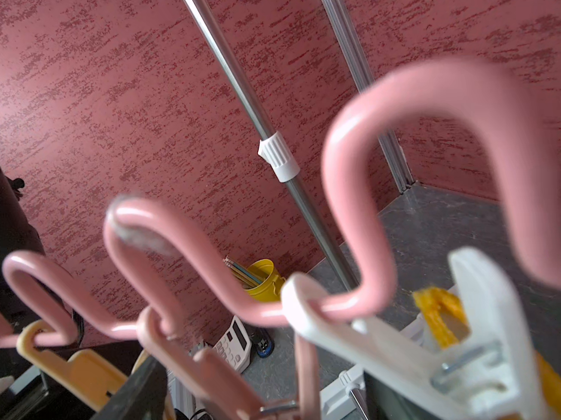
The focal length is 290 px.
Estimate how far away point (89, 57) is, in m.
0.588
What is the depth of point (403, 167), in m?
0.850
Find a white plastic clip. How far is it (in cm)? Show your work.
Position in the image: (272, 151)
Opposite edges: (266, 139), (290, 179)
Apparent size = sqrt((290 - 266)^2 + (179 - 139)^2) = 47 px
Physical size ≈ 5.0 cm
Depth = focal length * physical size / apparent size = 290 * 5.0 / 47 = 30.9 cm
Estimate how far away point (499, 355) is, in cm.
6.6
